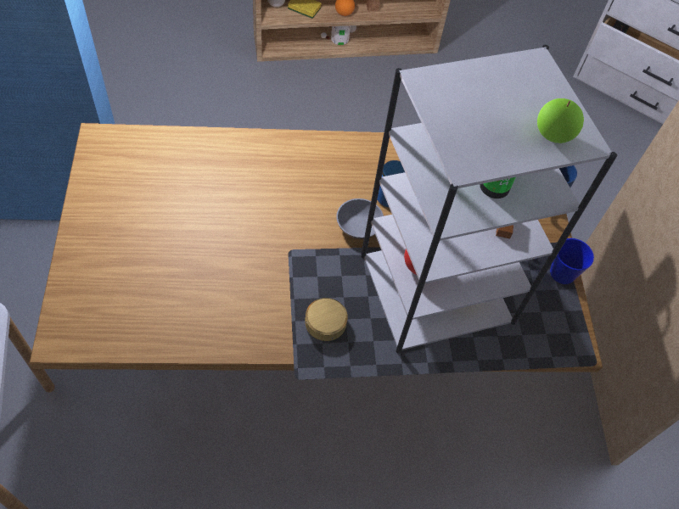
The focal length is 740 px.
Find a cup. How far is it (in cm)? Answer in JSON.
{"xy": [574, 259], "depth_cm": 160.7}
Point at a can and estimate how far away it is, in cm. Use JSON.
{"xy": [326, 319], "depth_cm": 147.2}
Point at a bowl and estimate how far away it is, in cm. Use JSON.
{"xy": [356, 217], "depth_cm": 165.1}
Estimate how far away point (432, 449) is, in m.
2.054
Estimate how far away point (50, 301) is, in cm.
148.6
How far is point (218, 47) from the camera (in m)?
2.845
